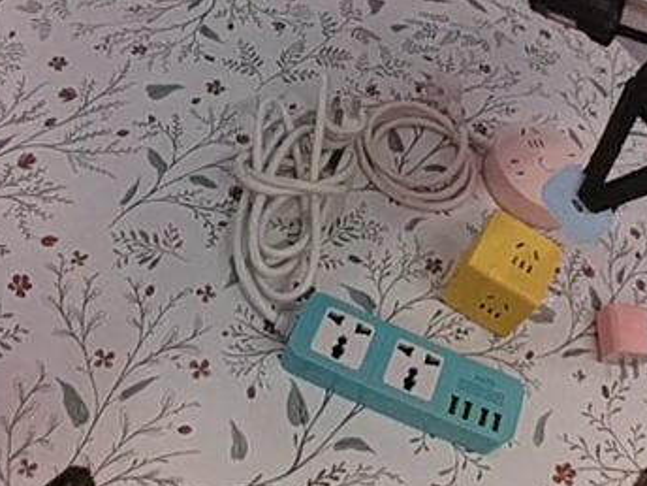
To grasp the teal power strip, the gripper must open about 0.054m.
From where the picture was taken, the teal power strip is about 0.394m away.
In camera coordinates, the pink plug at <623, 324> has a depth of 0.465m.
